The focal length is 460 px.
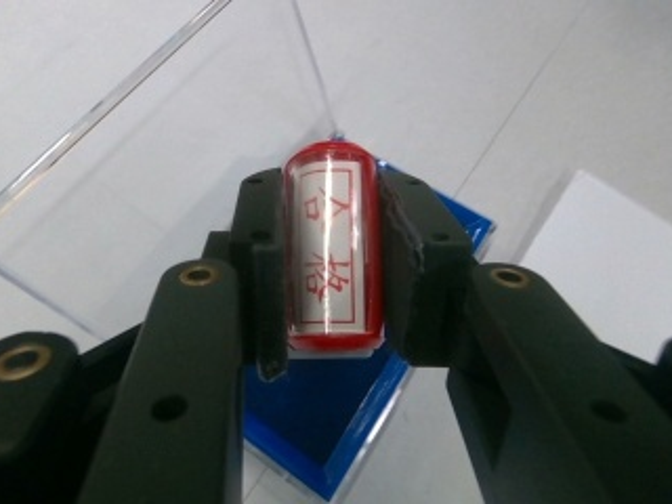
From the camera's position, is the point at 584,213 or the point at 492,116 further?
the point at 492,116

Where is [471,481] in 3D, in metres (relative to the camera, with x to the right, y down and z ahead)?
(0.051, 0.088, 0.177)

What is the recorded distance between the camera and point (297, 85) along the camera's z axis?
9.86 inches

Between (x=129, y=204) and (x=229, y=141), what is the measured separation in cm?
6.0

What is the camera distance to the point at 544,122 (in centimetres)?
25.2

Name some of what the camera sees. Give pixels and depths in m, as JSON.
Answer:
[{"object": "bench", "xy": [589, 95], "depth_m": 0.263}, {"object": "red stamp", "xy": [332, 253], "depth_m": 0.103}]

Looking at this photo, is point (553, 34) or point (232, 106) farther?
point (553, 34)

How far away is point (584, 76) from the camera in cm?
26.8

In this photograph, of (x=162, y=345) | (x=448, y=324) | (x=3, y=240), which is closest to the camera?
(x=162, y=345)

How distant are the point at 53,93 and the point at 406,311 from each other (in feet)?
0.81

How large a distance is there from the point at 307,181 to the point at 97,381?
6.1 cm

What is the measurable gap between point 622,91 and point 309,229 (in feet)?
0.81

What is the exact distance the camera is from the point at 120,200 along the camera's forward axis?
0.21m

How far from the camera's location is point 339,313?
101 millimetres

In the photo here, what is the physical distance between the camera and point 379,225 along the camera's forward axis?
0.359ft

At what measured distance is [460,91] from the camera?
10.12 inches

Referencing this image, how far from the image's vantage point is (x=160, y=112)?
0.24 metres

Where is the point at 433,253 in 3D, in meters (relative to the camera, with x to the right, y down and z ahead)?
(0.017, 0.000, 0.083)
